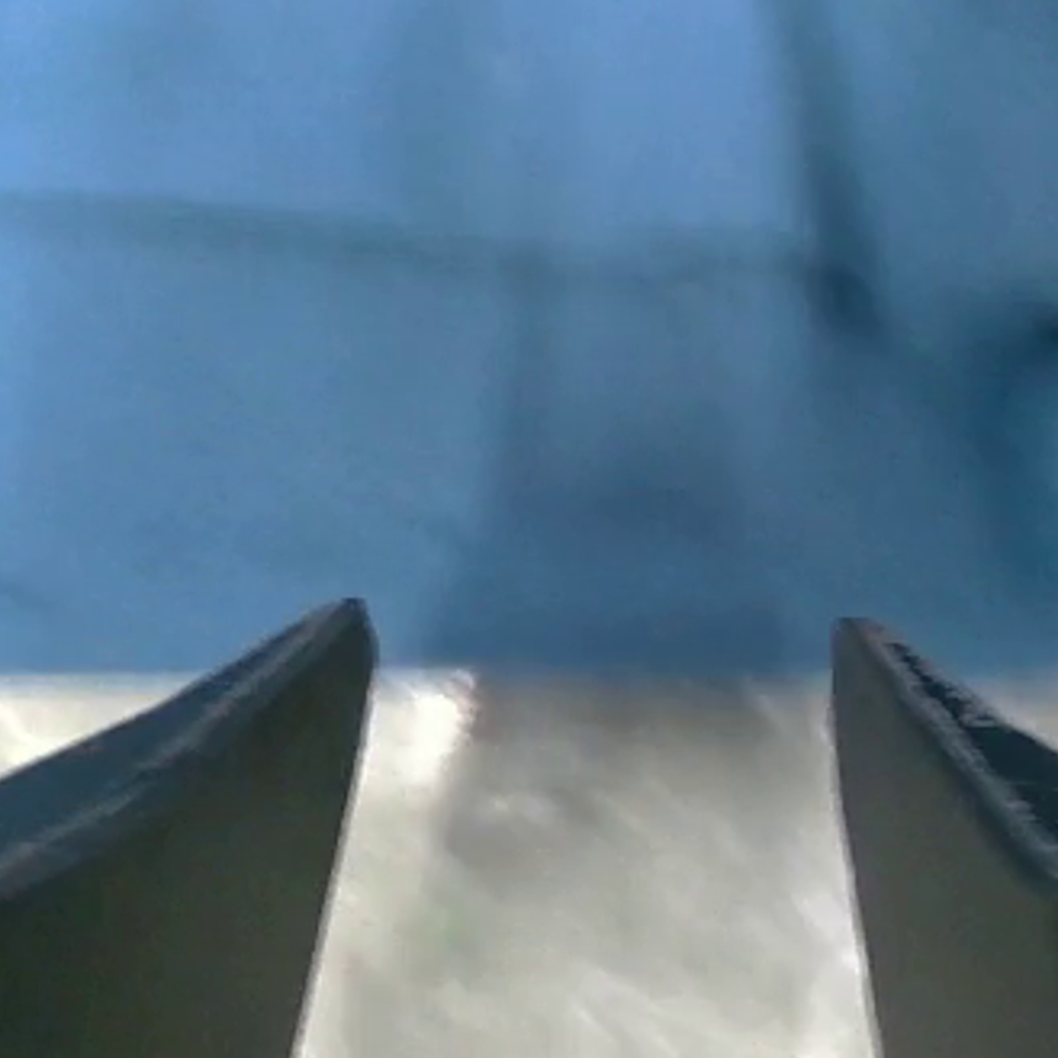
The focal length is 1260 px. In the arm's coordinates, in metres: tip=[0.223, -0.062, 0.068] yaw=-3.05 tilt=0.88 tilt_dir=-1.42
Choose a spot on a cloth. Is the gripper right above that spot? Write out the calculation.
Cloth: at (683, 191)
Going straight down, the gripper lands at: (637, 601)
Offset right in the image ≈ 0.007 m
Offset up in the image ≈ 0.069 m
Image right, in the arm's axes = (cos(yaw), sin(yaw)) = (cos(-3.05), sin(-3.05)) = (-0.996, -0.091)
Image up, in the arm's axes = (-sin(yaw), cos(yaw)) = (0.091, -0.996)
Move = offset right × image right + offset up × image up = 0.007 × (-0.996, -0.091) + 0.069 × (0.091, -0.996) = (-0.001, -0.069) m
Target = tip + move = (0.223, -0.062) + (-0.001, -0.069) = (0.222, -0.131) m
Length of the move = √((-0.001)² + (-0.069)²) = 0.069 m
Lined up (within 0.02 m)? 0.069 ≥ 0.02, so no
